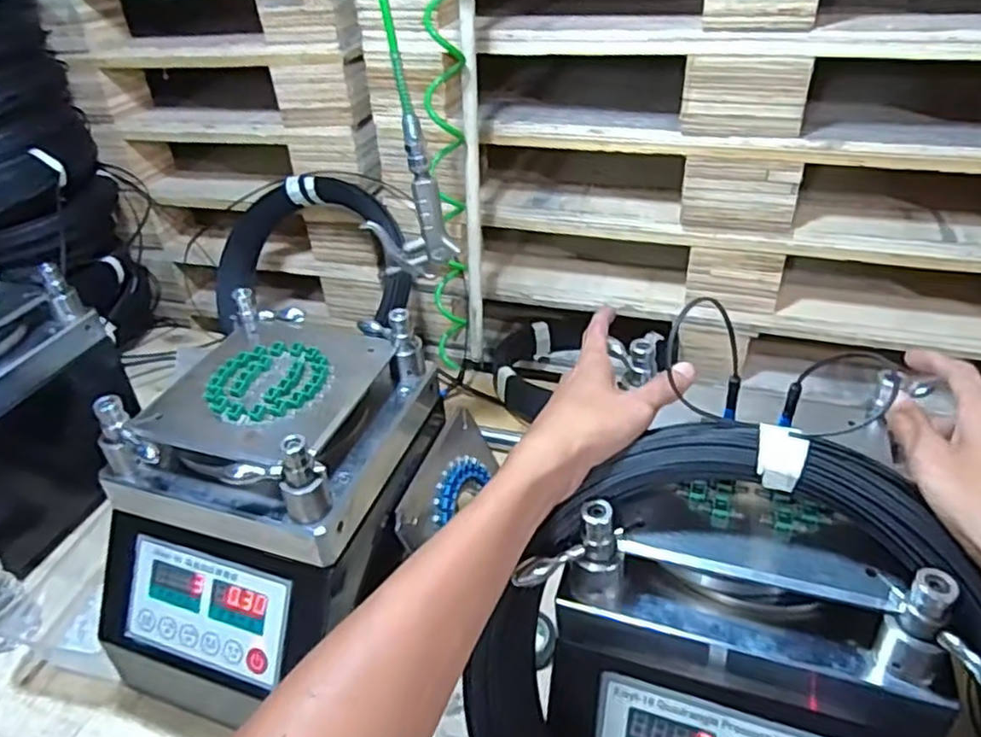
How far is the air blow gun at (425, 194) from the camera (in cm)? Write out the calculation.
Edge pixels: (403, 112), (450, 264)
True span ≈ 16.5 cm
Span in the image = √((450 - 403)² + (264 - 112)²) = 159 px
Focal length ≈ 680 px
Distance from the camera = focal length · true span / span in the image = 680 · 16.5 / 159 = 70.6 cm
